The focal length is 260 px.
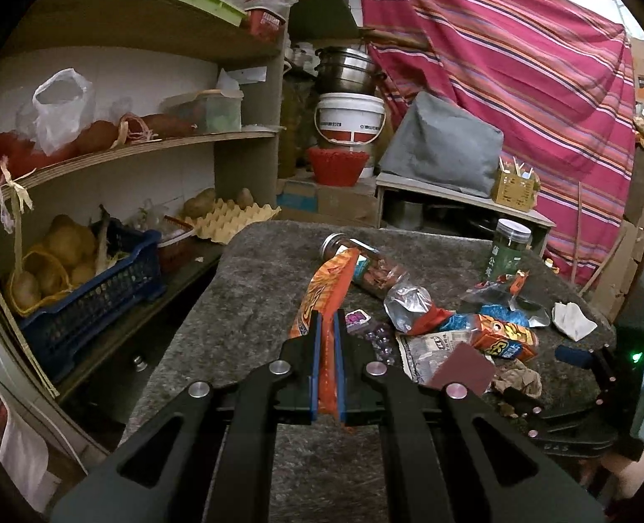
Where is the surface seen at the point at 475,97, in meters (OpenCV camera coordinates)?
(0.747, -0.796, 0.908)

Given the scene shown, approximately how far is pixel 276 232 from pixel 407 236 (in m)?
0.276

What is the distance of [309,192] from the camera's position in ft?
2.825

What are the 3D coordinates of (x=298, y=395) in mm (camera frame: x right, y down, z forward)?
(-7, 39, 69)

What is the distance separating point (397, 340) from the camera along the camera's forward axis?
26.7 cm

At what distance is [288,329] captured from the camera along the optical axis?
0.292m

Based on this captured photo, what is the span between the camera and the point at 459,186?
885 mm

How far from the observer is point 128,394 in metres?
0.327

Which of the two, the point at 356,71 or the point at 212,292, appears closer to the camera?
the point at 212,292

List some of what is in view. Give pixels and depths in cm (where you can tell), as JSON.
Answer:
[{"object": "orange snack wrapper", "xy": [327, 289]}, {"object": "worktop", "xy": [251, 289], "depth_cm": 35.2}]

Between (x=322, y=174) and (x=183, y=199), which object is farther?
(x=322, y=174)

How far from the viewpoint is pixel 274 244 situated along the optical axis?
475 mm

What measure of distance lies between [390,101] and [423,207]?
0.589m

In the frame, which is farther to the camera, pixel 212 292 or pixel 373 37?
pixel 373 37

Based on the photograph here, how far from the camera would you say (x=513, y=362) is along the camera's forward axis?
0.232 m

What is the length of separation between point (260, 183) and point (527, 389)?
2.938ft

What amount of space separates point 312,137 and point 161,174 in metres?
0.676

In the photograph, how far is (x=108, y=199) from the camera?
465mm
